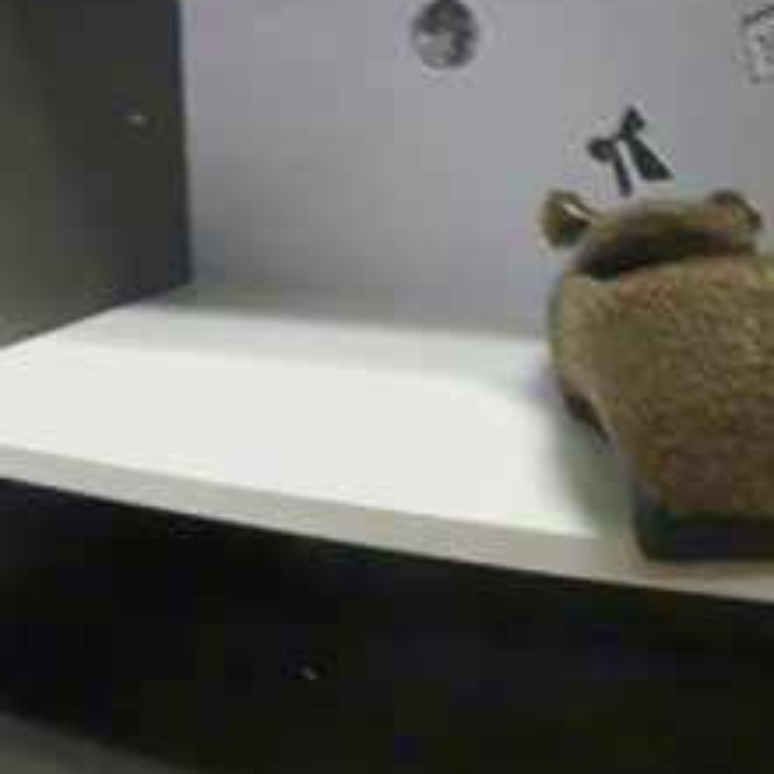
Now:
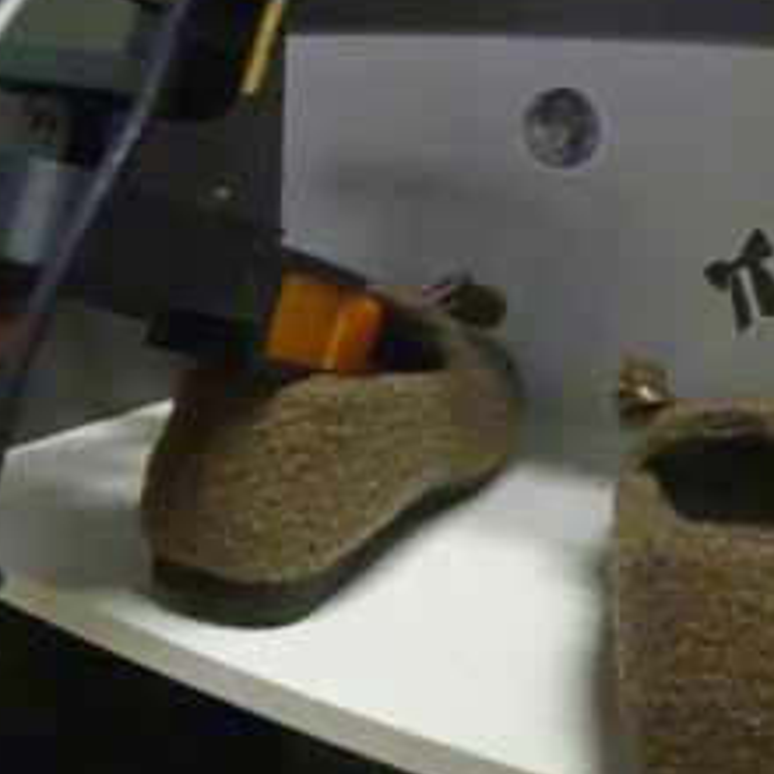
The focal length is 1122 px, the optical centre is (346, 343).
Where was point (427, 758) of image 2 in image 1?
[422, 534]
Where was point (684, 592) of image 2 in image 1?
[653, 316]
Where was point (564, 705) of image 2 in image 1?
[543, 480]
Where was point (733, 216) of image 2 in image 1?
[607, 97]
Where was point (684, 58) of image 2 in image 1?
out of view
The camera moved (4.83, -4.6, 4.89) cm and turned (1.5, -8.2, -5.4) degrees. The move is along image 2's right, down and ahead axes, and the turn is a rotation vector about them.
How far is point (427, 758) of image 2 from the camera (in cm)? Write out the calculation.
In image 1: (422, 534)
Lens distortion: too large to triangulate
Depth ≈ 27.0 cm
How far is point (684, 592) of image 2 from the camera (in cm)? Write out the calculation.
In image 1: (653, 316)
Lens distortion: too large to triangulate
Depth ≈ 20.4 cm
